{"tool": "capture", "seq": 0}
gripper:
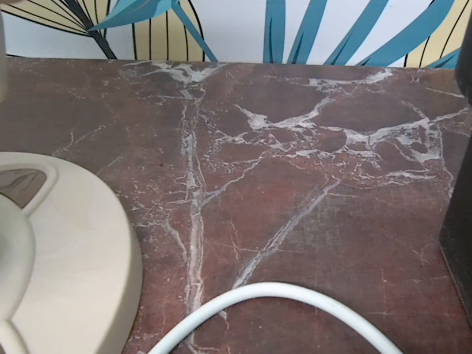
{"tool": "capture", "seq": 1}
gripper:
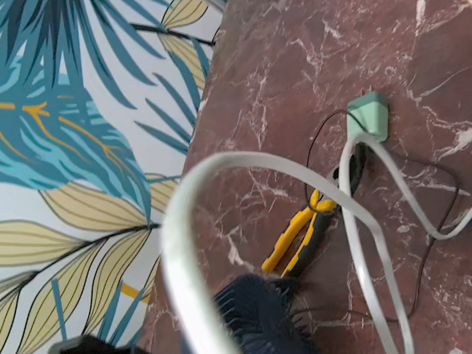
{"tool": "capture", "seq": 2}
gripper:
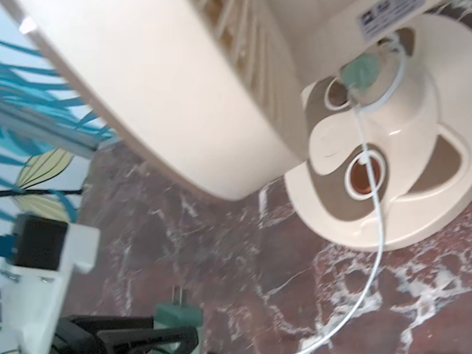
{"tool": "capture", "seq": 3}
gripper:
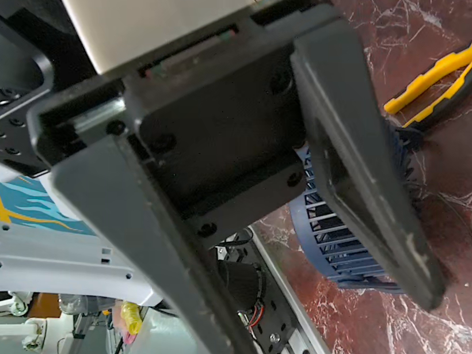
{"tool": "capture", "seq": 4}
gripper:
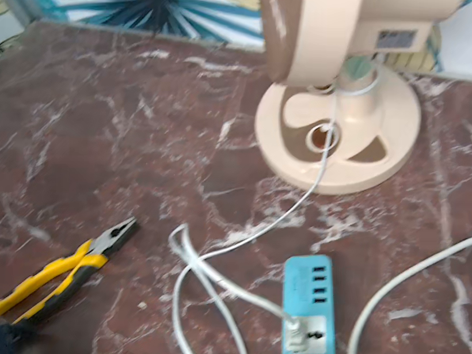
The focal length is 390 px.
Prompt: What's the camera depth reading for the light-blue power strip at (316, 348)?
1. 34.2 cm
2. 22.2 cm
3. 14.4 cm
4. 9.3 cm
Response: 1

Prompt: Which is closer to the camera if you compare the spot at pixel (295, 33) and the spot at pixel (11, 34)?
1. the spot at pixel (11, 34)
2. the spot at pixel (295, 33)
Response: 2

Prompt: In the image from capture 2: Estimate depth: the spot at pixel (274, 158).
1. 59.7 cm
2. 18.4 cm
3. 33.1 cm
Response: 2

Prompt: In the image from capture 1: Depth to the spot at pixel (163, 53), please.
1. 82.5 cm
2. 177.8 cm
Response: 1

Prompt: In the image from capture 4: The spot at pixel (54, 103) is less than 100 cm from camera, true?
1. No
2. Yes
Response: 2

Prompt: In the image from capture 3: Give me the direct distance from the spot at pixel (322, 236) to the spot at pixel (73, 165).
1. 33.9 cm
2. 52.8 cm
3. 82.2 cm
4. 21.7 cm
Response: 4

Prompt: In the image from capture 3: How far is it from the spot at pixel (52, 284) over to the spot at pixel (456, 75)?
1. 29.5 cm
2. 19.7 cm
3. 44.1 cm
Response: 3

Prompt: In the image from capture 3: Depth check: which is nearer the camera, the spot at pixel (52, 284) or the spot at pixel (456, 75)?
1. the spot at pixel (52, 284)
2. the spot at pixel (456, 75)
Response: 2

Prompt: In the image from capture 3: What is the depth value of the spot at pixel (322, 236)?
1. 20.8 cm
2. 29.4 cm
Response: 2

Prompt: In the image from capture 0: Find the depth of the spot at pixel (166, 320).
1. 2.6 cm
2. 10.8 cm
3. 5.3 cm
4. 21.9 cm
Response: 4

